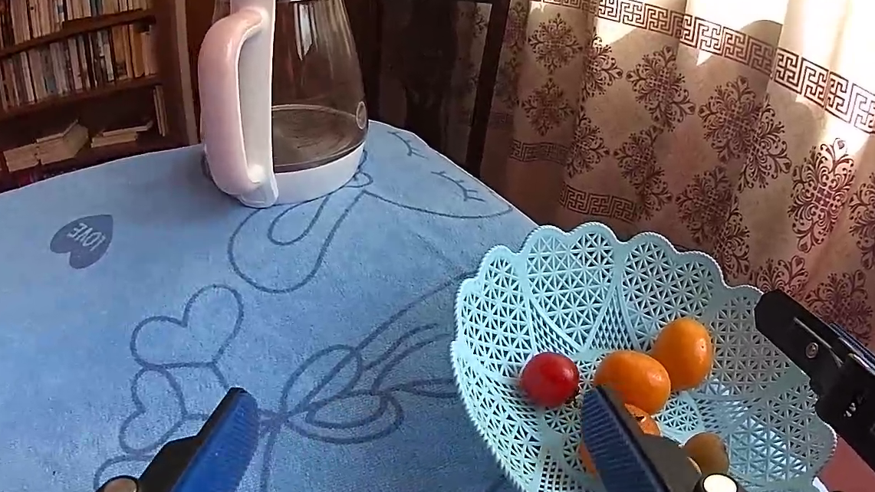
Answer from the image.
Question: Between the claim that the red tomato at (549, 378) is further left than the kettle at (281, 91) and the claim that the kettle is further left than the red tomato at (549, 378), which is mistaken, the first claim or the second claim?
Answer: the first claim

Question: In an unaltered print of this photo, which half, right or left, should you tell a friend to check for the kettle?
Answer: left

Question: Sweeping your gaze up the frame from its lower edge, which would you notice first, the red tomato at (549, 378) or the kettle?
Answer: the red tomato

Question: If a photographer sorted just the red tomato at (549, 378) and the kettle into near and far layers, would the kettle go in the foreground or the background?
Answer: the background

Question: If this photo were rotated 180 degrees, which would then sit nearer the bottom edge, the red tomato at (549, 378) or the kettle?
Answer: the kettle

